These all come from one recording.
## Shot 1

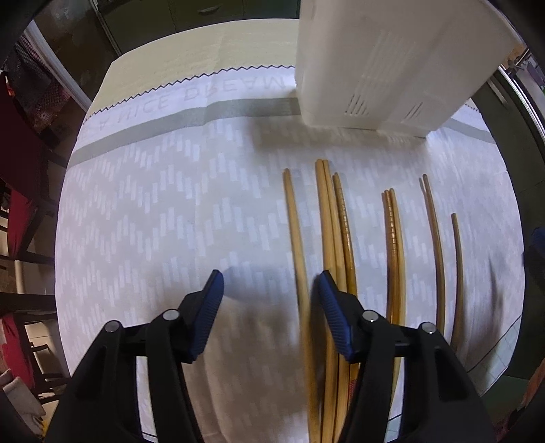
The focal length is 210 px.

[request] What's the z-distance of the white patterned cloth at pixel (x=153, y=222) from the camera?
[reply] 13.4 cm.
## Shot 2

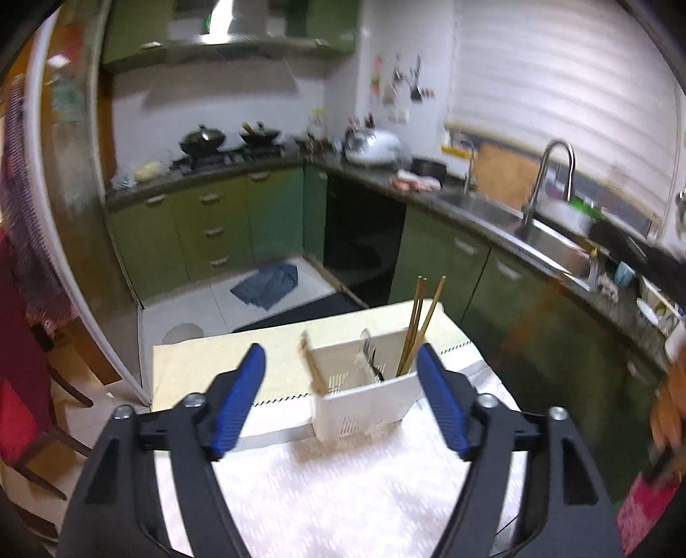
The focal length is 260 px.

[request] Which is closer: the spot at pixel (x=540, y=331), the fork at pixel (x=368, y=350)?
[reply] The fork at pixel (x=368, y=350).
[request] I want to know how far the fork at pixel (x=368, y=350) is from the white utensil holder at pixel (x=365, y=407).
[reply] 6.6 cm.
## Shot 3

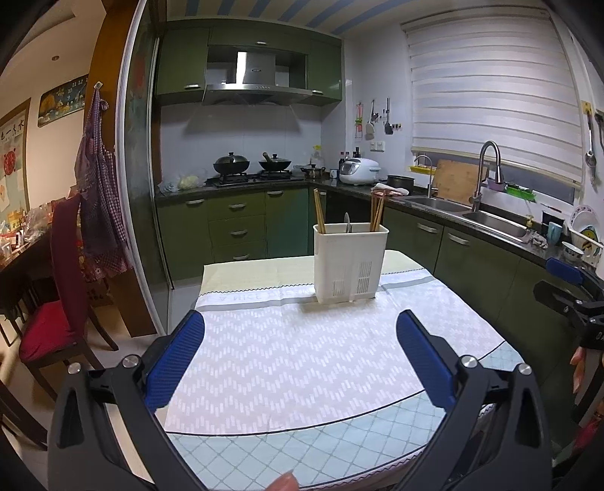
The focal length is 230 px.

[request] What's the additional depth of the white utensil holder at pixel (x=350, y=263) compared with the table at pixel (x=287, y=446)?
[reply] 24.4 cm.
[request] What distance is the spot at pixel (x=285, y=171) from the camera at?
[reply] 213.3 cm.
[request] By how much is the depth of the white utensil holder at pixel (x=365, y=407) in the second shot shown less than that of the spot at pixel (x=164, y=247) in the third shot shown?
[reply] 137.0 cm.
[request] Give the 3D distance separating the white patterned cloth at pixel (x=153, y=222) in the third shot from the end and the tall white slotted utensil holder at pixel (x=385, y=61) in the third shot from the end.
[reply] 18.2 cm.
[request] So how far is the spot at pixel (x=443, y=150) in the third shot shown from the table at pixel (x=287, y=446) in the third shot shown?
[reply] 183.1 cm.
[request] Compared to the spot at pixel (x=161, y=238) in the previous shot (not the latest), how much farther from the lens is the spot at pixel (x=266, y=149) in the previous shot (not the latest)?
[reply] 29.5 cm.
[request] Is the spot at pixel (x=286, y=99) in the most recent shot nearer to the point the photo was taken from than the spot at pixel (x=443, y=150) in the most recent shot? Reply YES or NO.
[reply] NO.
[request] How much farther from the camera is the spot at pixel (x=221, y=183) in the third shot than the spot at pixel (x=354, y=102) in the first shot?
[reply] 173.7 cm.
